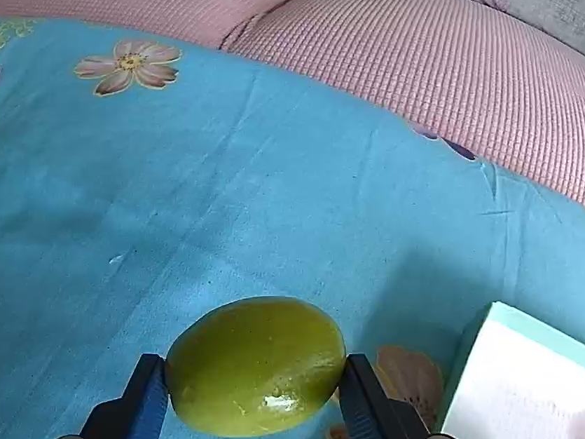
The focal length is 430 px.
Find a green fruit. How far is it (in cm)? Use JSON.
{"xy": [257, 365], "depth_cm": 10.3}
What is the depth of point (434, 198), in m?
0.255
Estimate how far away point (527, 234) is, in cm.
24.5
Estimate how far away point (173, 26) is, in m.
0.411
